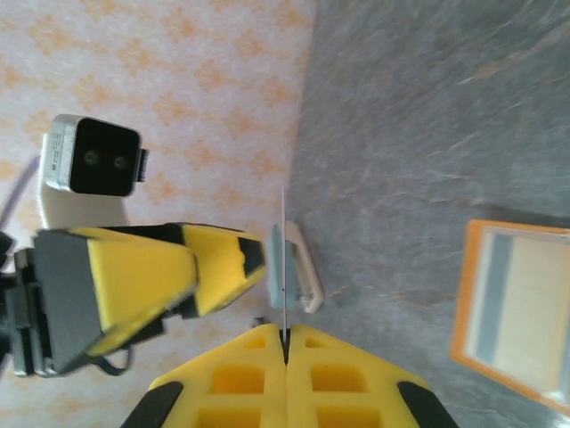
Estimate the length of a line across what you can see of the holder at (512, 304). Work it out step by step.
Actual span ~ 10.4 cm
Edges: (510, 222), (510, 387)
Apparent span = 387 - 222 = 165 px
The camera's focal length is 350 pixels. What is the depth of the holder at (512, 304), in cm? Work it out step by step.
Distance from the camera = focal length * actual span / apparent span = 350 * 10.4 / 165 = 22.1 cm
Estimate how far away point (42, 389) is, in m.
0.591
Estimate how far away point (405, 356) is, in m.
0.320
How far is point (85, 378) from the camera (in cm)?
61.6
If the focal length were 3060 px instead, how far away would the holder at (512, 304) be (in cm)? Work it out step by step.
Distance from the camera = focal length * actual span / apparent span = 3060 * 10.4 / 165 = 192.9 cm
